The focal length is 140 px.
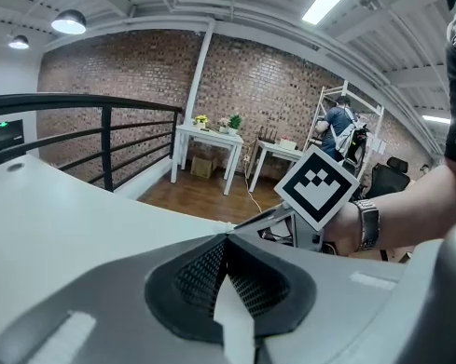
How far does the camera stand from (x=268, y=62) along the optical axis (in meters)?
1.864

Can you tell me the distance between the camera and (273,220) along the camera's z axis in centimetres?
17.2

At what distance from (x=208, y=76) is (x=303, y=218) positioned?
104.18 inches

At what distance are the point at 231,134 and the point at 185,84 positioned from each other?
134.2 centimetres

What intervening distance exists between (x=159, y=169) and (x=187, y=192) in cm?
55.4

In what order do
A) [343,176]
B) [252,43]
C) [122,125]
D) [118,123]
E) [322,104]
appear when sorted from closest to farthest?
1. [343,176]
2. [122,125]
3. [252,43]
4. [322,104]
5. [118,123]

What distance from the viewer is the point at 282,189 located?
153 mm

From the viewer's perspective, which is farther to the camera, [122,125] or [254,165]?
[254,165]

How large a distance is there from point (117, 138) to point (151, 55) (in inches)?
72.52

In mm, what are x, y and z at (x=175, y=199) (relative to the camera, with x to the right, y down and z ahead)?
(-614, 216, 1615)

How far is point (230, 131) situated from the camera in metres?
1.789

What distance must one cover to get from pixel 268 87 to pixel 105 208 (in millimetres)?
2651

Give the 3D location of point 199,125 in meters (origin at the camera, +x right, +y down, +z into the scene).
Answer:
(-0.393, -0.767, 1.789)

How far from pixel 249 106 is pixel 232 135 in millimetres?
839

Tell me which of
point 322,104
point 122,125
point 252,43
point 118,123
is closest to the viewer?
point 122,125

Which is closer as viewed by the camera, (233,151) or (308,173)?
(308,173)

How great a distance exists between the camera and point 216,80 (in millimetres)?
2036

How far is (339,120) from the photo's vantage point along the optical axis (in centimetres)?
115.5

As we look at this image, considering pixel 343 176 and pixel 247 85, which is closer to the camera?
pixel 343 176

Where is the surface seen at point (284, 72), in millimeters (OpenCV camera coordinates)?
(999, -1871, 1929)

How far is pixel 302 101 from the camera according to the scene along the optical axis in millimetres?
2117

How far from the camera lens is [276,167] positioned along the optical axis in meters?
2.667

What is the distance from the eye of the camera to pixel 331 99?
6.468 ft
